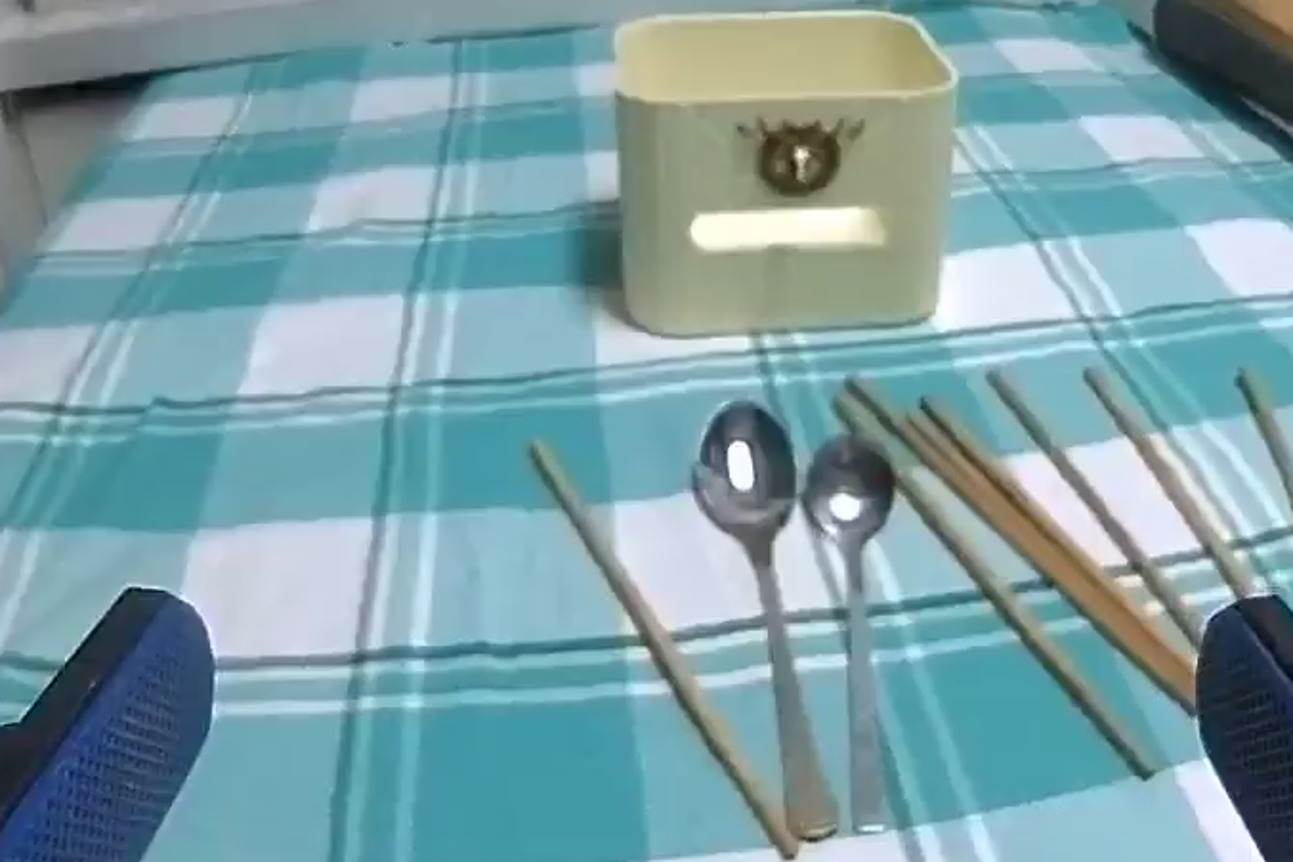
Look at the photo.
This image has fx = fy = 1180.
### I'm curious how wide the cream rounded-square ribbed plastic holder at pixel (785, 146) is. Use a full sentence.
The cream rounded-square ribbed plastic holder at pixel (785, 146) is approximately 15.5 centimetres in width.

### Depth to the metal spoon at pixel (743, 465), please. Use a full sentence.
The picture puts the metal spoon at pixel (743, 465) at a depth of 46.1 centimetres.

### camera to the cream rounded-square ribbed plastic holder at pixel (785, 146) distance pls
Use a full sentence.
From the viewpoint of this photo, the cream rounded-square ribbed plastic holder at pixel (785, 146) is 53.0 centimetres away.

